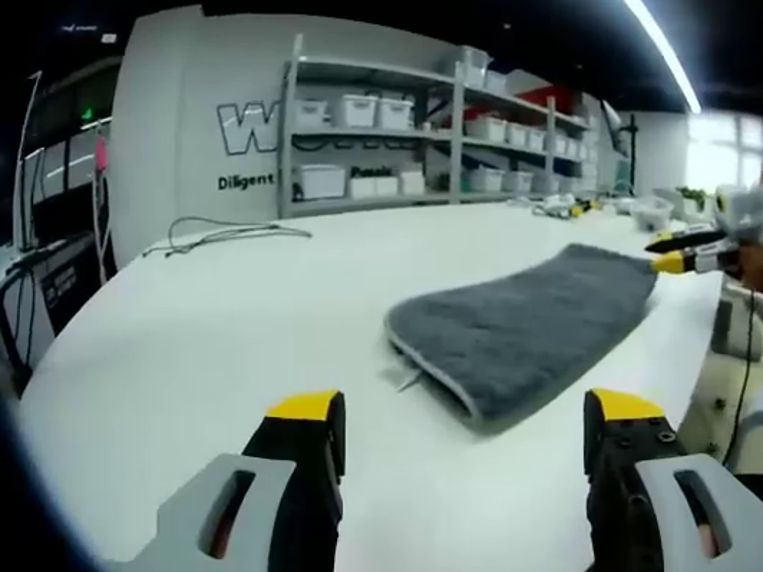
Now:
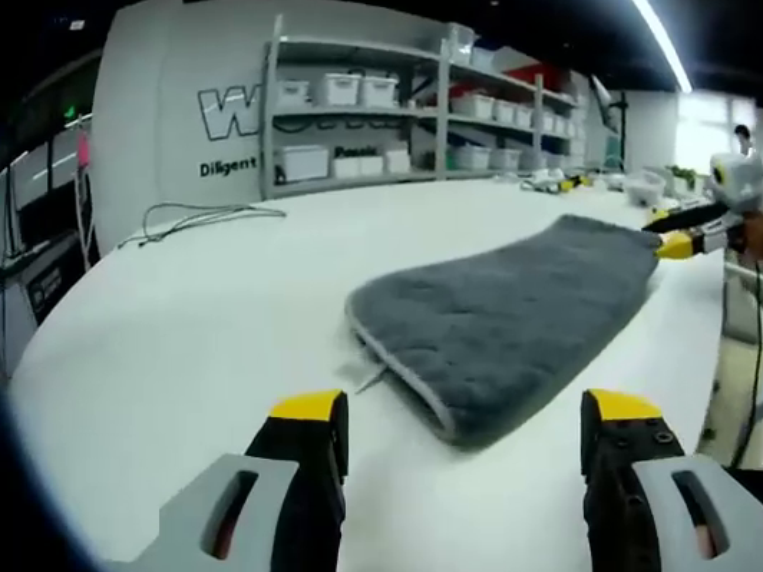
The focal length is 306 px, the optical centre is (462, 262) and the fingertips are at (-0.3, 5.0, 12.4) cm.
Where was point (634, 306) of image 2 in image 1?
[631, 323]
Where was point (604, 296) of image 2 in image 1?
[603, 316]
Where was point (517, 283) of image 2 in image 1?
[528, 304]
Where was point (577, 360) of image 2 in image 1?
[578, 367]
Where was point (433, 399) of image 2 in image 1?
[463, 393]
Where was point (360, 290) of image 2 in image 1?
[396, 308]
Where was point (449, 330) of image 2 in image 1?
[474, 343]
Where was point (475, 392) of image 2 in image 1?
[496, 388]
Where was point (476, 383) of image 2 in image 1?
[497, 382]
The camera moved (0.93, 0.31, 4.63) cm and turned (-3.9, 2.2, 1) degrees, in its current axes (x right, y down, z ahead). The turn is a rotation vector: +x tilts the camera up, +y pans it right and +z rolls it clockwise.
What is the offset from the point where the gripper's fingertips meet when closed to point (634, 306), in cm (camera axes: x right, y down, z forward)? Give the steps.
Same point in image 1: (631, 323)
Lens distortion: too large to triangulate
Depth ≈ 27.8 cm
Right of the camera ≈ 17.8 cm
Down from the camera ≈ 4.5 cm
From the fingertips = (right, down, depth) - fingertips = (17.8, 4.5, 27.8) - (-0.3, 5.0, 12.4) = (18.1, -0.5, 15.4) cm
Between the fingers? no
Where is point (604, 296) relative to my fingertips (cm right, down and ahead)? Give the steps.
Same point in image 1: (603, 316)
Lens distortion: too large to triangulate
Depth ≈ 24.4 cm
Right of the camera ≈ 12.3 cm
Down from the camera ≈ 2.9 cm
From the fingertips = (right, down, depth) - fingertips = (12.3, 2.9, 24.4) - (-0.3, 5.0, 12.4) = (12.6, -2.1, 12.0) cm
Between the fingers? no
